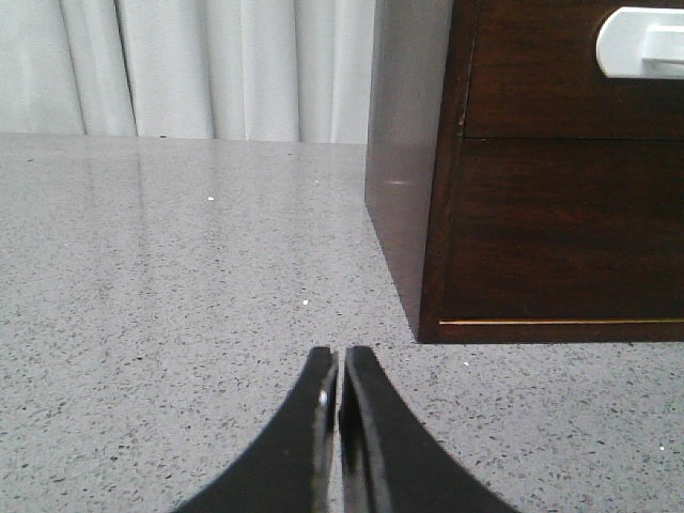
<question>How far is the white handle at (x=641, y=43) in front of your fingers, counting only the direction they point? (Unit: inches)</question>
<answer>5.8 inches.</answer>
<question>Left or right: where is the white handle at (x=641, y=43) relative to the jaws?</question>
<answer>Right.</answer>
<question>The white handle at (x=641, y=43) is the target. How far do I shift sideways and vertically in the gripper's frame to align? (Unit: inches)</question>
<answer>5.2 inches right, then 2.7 inches up.</answer>
